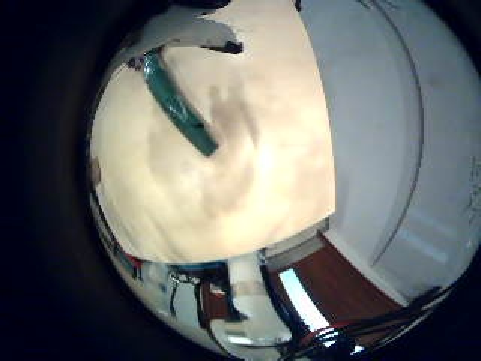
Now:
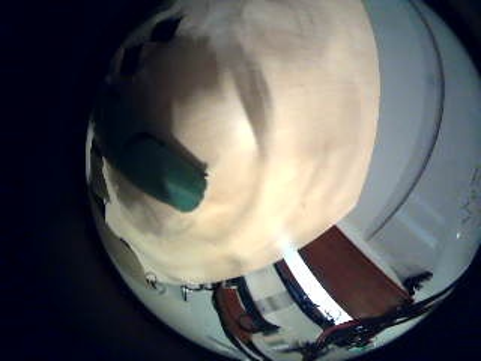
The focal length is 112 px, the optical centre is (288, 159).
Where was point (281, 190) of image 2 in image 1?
[255, 166]
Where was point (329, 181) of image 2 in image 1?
[288, 169]
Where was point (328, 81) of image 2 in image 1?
[276, 115]
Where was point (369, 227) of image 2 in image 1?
[371, 253]
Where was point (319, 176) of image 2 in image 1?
[278, 164]
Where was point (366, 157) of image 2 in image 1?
[322, 159]
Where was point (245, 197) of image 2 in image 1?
[236, 165]
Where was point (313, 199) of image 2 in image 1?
[277, 180]
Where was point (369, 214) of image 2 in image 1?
[370, 236]
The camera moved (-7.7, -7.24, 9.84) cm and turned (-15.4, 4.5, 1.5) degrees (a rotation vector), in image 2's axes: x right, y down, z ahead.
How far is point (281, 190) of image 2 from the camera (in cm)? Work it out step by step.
Same point in image 1: (255, 166)
Lens distortion: small
With the camera's turn undone = (255, 166) rotated by (15.4, -4.5, -1.5) degrees = (244, 136)
Parallax in y = 136 − 190 = -54 px
Pixels from centre = 136 − 159 = -23 px
Depth = (focal length × move down − pixels from centre × move ahead) / parallax = (112 × (-7.24) − (-23) × 9.84) / (-54) = (-810.88 − (-226.32)) / (-54) = -584.56 / (-54) = 10.8 cm
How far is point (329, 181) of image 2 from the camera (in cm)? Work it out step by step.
Same point in image 1: (288, 169)
Lens distortion: small
With the camera's turn undone = (288, 169) rotated by (15.4, -4.5, -1.5) degrees = (279, 139)
Parallax in x = 279 − 329 = -50 px
Pixels from centre = 279 − 288 = -9 px
Depth = (focal length × move right − pixels from centre × move ahead) / parallax = (112 × (-7.7) − (-9) × 9.84) / (-50) = (-862.4 − (-88.56)) / (-50) = -773.84 / (-50) = 15.5 cm
